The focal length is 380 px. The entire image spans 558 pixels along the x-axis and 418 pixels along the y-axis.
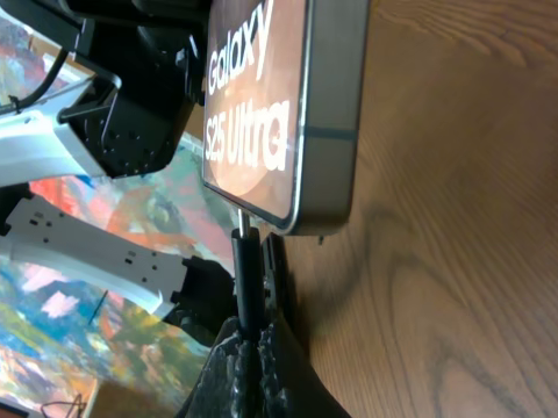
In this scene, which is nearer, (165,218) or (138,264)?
(138,264)

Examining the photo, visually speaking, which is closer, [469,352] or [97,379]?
[469,352]

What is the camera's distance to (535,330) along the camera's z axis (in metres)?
0.27

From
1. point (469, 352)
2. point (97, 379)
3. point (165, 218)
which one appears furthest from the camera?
point (97, 379)

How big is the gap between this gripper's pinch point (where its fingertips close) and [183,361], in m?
1.51

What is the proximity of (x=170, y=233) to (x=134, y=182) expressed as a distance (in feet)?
0.63

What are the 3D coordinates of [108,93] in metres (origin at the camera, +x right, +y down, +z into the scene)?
(-0.105, -0.071, 0.222)

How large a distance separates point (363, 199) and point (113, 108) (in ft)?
1.21

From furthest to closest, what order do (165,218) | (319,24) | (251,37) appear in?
1. (165,218)
2. (251,37)
3. (319,24)

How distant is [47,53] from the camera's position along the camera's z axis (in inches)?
31.63

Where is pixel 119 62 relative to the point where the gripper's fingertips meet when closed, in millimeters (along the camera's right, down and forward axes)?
(-81, -117, 109)

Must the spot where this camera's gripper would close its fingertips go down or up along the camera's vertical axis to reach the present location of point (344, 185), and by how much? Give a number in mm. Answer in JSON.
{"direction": "up", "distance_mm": 37}

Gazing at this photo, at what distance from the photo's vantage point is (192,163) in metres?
0.99

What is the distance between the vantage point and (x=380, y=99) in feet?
1.97

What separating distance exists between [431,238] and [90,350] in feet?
4.61

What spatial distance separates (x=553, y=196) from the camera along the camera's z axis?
301 millimetres

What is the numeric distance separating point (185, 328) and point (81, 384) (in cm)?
139.6

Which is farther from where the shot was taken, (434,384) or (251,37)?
(434,384)

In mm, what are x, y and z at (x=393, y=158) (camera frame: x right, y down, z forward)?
(146, -65, 500)

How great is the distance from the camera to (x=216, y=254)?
115.9 cm

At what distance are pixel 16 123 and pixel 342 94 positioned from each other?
27.0 cm

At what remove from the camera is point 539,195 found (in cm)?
31.0

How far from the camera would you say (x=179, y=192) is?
1.03 m

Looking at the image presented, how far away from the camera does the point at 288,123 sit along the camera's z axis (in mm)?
52

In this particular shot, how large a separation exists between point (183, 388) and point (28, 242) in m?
1.40

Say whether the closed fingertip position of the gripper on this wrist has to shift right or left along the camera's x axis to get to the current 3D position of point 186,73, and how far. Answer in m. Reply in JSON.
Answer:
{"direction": "left", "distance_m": 0.043}

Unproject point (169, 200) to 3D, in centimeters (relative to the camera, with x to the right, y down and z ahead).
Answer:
(-31.2, -2.5, 104.5)
